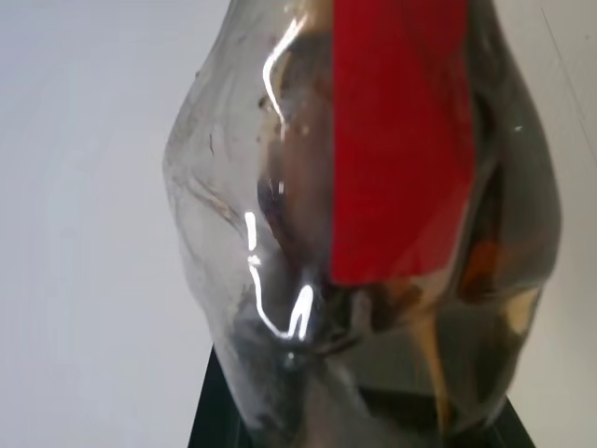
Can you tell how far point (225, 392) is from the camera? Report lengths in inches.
It's 2.5 inches away.
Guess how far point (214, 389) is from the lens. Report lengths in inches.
I'd estimate 2.6 inches.
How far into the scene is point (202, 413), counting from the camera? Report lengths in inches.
Roughly 2.4 inches from the viewpoint.
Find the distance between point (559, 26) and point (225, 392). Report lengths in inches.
About 11.5 inches apart.
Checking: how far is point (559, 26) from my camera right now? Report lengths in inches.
Its depth is about 9.2 inches.
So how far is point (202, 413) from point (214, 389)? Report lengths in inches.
That's roughly 0.2 inches.
